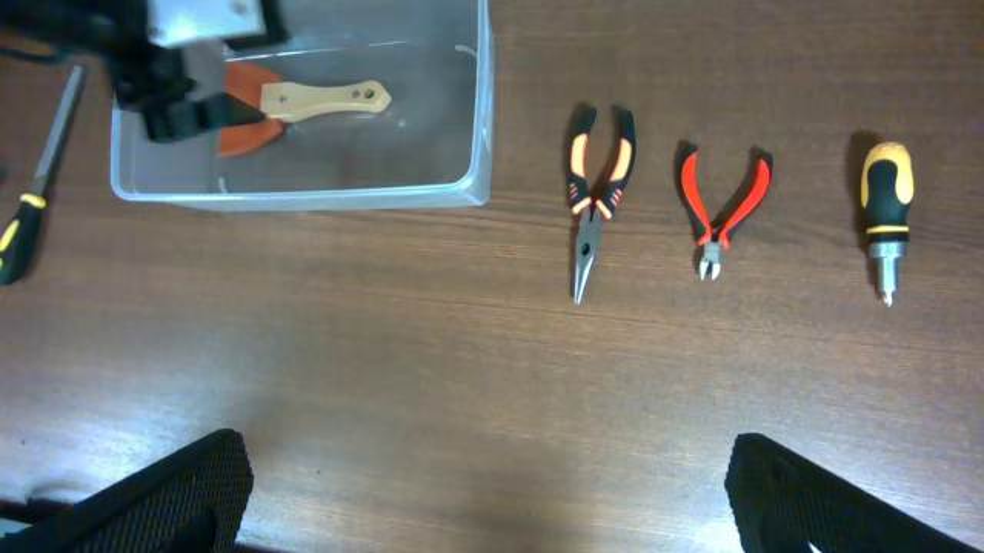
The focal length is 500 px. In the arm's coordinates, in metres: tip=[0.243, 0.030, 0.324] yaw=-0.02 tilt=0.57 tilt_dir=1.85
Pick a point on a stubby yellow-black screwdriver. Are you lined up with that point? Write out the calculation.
Stubby yellow-black screwdriver: at (886, 178)
Where the gripper would land: (562, 361)
Offset right in the picture ≈ 0.238 m
Offset up in the picture ≈ 0.139 m
Picture right, in the arm's axes = (cos(yaw), sin(yaw)) = (cos(-0.02), sin(-0.02)) = (1.000, -0.020)
Picture up, in the arm's axes = (-sin(yaw), cos(yaw)) = (0.020, 1.000)
Move = offset right × picture right + offset up × picture up = 0.238 × (1.000, -0.020) + 0.139 × (0.020, 1.000) = (0.241, 0.134) m
New position = tip + move = (0.243, 0.030) + (0.241, 0.134) = (0.484, 0.164) m
Distance to move = √(0.241² + 0.134²) = 0.276 m
Lined up (within 0.02 m)? 0.276 ≥ 0.02, so no
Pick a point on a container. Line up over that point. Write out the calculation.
Container: at (405, 155)
Where the gripper would land: (562, 361)
Offset right in the picture ≈ -0.146 m
Offset up in the picture ≈ 0.188 m
Picture right, in the arm's axes = (cos(yaw), sin(yaw)) = (cos(-0.02), sin(-0.02)) = (1.000, -0.020)
Picture up, in the arm's axes = (-sin(yaw), cos(yaw)) = (0.020, 1.000)
Move = offset right × picture right + offset up × picture up = -0.146 × (1.000, -0.020) + 0.188 × (0.020, 1.000) = (-0.142, 0.191) m
New position = tip + move = (0.243, 0.030) + (-0.142, 0.191) = (0.101, 0.221) m
Distance to move = √((-0.142)² + 0.191²) = 0.238 m
Already lined up (within 0.02 m)? 0.238 ≥ 0.02, so no
